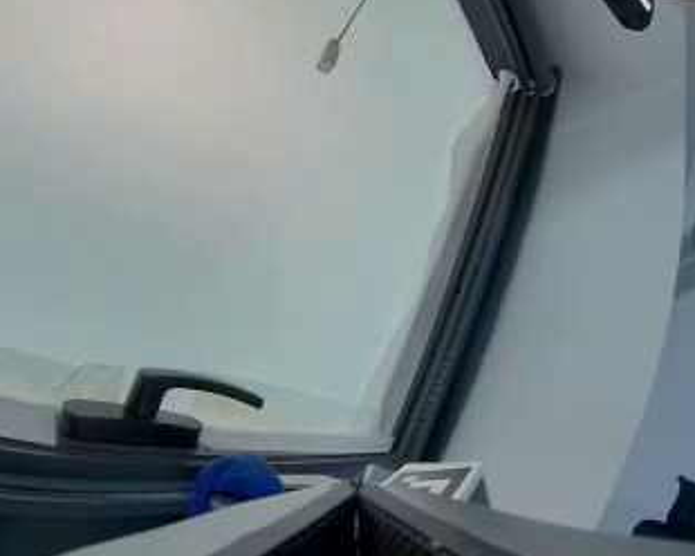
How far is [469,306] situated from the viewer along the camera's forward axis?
0.514 metres

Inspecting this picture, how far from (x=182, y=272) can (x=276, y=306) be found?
0.107m

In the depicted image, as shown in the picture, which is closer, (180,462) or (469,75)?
(180,462)

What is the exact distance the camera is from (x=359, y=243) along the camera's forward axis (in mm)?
420

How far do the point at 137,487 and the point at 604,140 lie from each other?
2.667 ft

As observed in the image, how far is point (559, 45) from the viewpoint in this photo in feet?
1.858

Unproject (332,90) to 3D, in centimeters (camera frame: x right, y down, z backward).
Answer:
(-1.6, -20.5, -35.0)

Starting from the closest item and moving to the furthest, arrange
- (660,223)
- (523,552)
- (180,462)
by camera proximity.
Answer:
1. (523,552)
2. (180,462)
3. (660,223)

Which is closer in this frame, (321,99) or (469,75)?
(321,99)

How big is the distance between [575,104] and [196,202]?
71.8cm

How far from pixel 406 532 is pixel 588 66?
862 mm

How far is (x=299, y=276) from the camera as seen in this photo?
0.365 m

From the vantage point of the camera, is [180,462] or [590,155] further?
[590,155]

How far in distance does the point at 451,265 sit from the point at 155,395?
0.458 meters

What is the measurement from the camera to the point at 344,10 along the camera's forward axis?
0.337 m

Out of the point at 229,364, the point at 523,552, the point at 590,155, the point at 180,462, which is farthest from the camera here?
the point at 590,155

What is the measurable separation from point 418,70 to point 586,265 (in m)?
0.387

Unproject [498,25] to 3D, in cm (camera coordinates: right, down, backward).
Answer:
(24.6, -42.6, -47.6)

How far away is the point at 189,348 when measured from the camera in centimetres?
28.8

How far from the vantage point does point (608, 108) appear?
530mm

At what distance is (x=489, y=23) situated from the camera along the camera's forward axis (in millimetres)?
483

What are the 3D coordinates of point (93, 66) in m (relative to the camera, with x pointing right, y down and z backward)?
(-0.183, -0.158, -0.195)

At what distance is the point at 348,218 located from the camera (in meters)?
0.400
